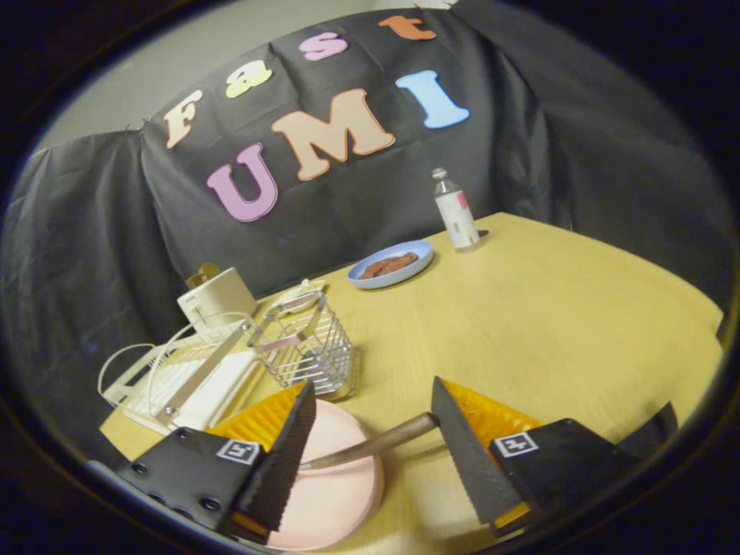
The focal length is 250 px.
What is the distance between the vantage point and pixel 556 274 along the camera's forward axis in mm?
281

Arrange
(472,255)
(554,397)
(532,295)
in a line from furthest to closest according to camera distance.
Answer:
(472,255), (532,295), (554,397)

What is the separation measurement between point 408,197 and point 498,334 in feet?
2.20

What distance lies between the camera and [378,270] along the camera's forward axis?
1.840ft

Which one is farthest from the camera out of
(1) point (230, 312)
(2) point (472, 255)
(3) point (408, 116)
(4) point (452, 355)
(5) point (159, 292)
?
(5) point (159, 292)

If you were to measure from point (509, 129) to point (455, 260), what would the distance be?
23.48 inches

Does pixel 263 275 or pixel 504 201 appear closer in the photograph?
pixel 504 201

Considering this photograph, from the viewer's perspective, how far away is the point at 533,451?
50mm

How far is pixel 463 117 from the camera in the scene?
2.033 feet

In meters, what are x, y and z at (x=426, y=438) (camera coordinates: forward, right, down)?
(0.141, 0.040, 0.130)

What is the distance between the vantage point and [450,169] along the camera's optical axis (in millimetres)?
712

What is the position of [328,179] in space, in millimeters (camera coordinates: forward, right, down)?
(805, -143, -386)

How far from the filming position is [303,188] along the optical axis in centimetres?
82.2

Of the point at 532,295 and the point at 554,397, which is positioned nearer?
the point at 554,397

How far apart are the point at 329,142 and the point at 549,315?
0.85m

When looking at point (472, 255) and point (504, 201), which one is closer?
point (472, 255)

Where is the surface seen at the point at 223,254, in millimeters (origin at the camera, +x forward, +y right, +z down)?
(928, -610, -114)

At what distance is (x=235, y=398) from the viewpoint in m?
0.27

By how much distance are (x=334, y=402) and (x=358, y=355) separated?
8.3 cm

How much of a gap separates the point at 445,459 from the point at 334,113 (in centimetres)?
99.9

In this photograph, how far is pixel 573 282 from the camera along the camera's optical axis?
0.799 feet

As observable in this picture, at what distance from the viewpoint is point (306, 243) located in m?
0.90

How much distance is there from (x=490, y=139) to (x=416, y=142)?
0.803 feet
